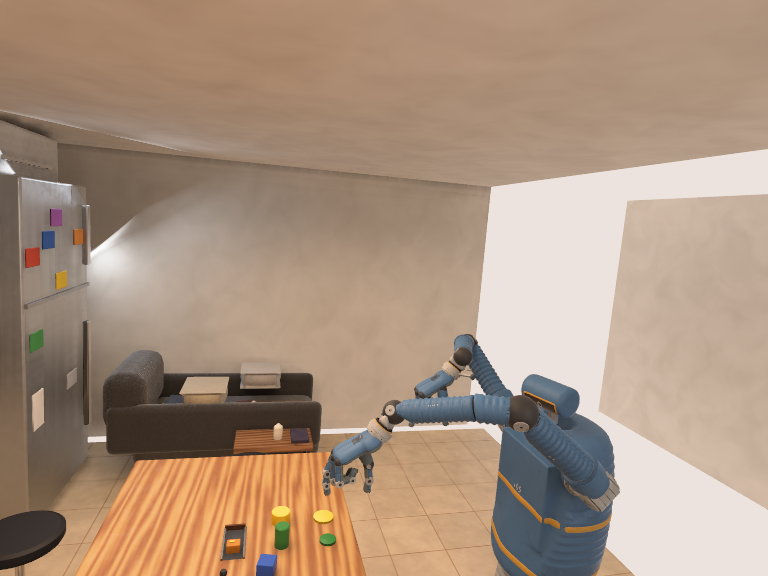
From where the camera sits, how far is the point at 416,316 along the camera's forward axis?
16.999 ft

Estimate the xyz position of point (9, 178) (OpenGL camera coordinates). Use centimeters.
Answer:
(-223.8, 65.4, -283.5)

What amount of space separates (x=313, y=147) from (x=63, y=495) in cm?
323.6

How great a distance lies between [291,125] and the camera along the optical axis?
2.61 meters

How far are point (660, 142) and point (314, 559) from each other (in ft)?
8.04

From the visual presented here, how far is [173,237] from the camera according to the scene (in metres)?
4.48

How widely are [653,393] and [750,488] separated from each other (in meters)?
1.29

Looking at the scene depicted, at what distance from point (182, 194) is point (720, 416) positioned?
5589 mm

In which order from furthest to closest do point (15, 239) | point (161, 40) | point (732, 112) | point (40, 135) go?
point (40, 135) > point (15, 239) > point (732, 112) > point (161, 40)

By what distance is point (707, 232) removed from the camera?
4.84 m

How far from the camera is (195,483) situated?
2226 mm

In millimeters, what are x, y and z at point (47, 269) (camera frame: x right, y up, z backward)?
(-2309, 127, -3256)

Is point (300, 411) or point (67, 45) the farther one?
point (300, 411)

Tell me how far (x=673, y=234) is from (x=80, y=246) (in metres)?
5.82

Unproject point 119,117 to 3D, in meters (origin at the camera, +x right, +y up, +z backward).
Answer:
(-1.534, 0.989, -2.753)

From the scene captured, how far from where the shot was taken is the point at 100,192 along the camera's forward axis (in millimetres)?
4286

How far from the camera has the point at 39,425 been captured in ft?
10.48

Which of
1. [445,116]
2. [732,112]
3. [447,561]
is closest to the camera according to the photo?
[732,112]

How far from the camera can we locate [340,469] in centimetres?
154.7

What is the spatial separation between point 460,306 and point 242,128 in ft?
10.54

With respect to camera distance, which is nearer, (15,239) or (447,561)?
(15,239)

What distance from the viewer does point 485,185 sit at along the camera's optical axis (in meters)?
5.07

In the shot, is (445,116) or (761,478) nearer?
(445,116)
